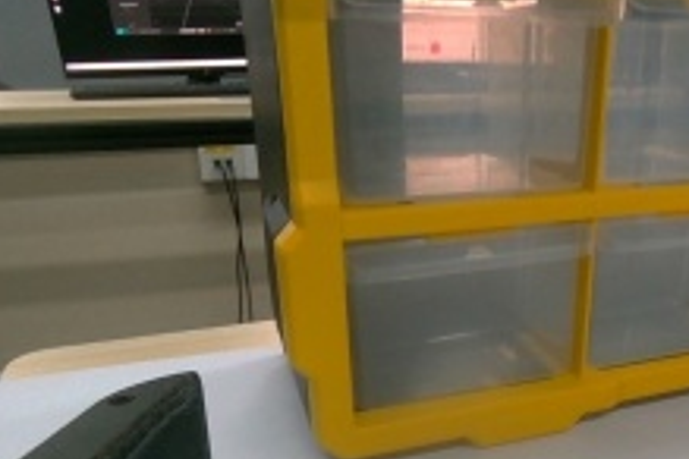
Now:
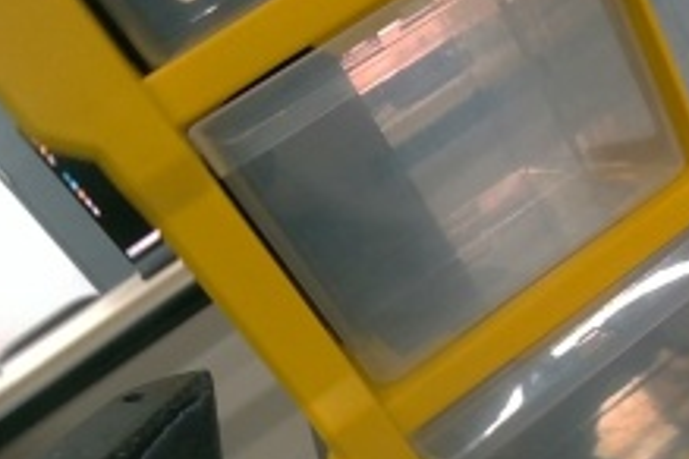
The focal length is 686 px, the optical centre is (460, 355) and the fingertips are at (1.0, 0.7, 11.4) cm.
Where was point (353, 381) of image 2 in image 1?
[333, 185]
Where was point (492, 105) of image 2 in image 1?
[482, 125]
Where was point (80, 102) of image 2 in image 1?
out of view
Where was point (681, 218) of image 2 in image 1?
[563, 213]
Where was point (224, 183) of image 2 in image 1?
[330, 24]
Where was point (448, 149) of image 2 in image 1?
[437, 128]
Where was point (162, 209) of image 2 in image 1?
[289, 14]
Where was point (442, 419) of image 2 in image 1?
[367, 245]
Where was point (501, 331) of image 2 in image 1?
[429, 213]
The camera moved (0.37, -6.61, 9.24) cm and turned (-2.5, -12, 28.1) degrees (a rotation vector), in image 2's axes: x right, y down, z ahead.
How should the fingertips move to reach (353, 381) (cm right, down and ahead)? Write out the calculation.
In image 1: (333, 185)
Lens distortion: small
Corrected for the turn = (333, 185) rotated by (2.5, 12, -28.1) degrees = (401, 204)
Parallax in y = 204 − 381 = -177 px
Pixels from centre = 204 − 355 = -151 px
Depth = (focal length × move down − pixels from centre × move ahead) ÷ parallax = (686 × (-6.61) − (-151) × 9.24) ÷ (-177) = (-4534.46 − (-1395.24)) ÷ (-177) = -3139.22 ÷ (-177) = 17.7 cm
Right of the camera = (x − centre x) × depth ÷ focal length = (353 − 460) × 17.7 ÷ 686 = -2.8 cm
Down from the camera = (y − centre y) × depth ÷ focal length = (381 − 355) × 17.7 ÷ 686 = 0.7 cm
Offset = (right, down, depth) − fingertips = (-2.8, 0.7, 17.7) − (1.0, 0.7, 11.4) = (-3.8, 0.0, 6.3) cm
Between the fingers? no
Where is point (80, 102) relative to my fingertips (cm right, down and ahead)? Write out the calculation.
In image 1: out of view, so can't triangulate
Depth ≈ 14.1 cm
Right of the camera = (x − centre x) × depth ÷ focal length = (80 − 460) × 14.1 ÷ 686 = -7.8 cm
Down from the camera = (y − centre y) × depth ÷ focal length = (102 − 355) × 14.1 ÷ 686 = -5.2 cm
Offset = (right, down, depth) − fingertips = (-7.8, -5.2, 14.1) − (1.0, 0.7, 11.4) = (-8.8, -5.9, 2.7) cm
Between the fingers? no
